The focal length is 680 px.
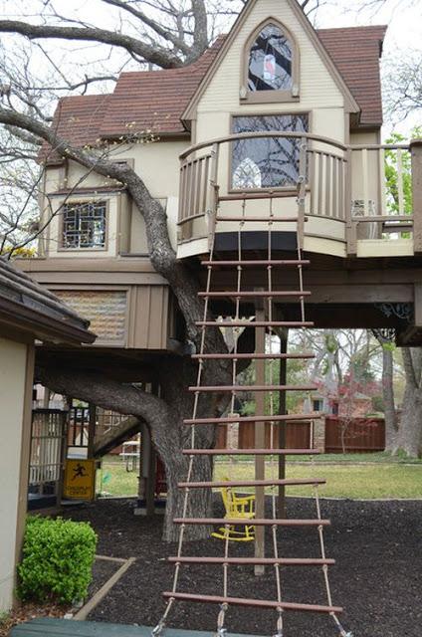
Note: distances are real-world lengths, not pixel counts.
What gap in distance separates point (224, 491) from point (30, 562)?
4565 mm

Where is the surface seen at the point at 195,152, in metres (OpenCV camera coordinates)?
(-0.21, -2.24, 9.18)

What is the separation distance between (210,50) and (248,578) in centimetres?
872

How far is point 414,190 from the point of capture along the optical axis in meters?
7.83

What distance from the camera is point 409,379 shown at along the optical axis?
25391 mm

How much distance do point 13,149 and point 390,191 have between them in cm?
1229

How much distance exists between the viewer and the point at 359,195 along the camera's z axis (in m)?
9.33

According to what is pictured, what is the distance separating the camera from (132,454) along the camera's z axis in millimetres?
22500

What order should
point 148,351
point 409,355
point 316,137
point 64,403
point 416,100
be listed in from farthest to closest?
point 409,355 > point 416,100 > point 64,403 > point 148,351 > point 316,137

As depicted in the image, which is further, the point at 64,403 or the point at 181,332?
the point at 64,403

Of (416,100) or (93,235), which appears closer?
(93,235)

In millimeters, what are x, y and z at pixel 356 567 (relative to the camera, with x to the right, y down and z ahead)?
(1674, 2862, 7793)

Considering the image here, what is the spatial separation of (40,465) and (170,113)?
646 centimetres

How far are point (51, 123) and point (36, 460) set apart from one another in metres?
5.87

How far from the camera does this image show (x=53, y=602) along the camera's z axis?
5977 millimetres

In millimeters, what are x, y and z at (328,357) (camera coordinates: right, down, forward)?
(6461, 2154, 37188)

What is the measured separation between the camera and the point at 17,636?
15.8ft

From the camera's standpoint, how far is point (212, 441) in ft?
30.9

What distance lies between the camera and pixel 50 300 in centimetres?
609

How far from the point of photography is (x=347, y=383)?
117 feet

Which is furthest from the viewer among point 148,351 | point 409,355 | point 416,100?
point 409,355

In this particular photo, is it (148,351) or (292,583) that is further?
(148,351)

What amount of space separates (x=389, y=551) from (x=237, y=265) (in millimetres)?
4294
